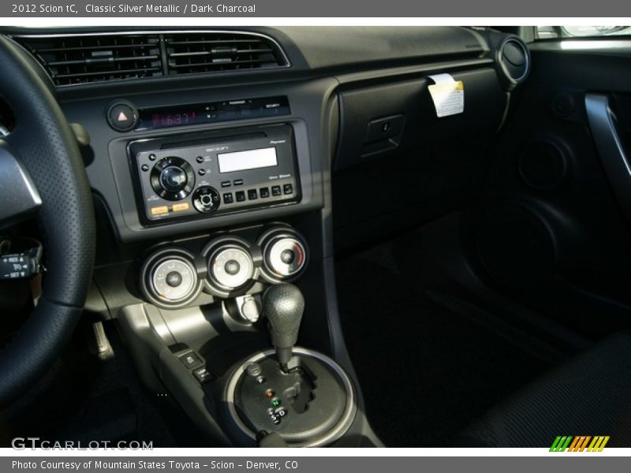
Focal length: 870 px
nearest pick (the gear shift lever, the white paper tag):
The gear shift lever
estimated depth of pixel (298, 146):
108.4 centimetres
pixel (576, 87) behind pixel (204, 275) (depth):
19.7 centimetres
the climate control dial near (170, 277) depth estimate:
107.8 centimetres
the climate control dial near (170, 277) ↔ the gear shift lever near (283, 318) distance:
16.5 centimetres
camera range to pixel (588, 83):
129.1 centimetres
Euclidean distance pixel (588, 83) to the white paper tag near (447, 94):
22.2 centimetres
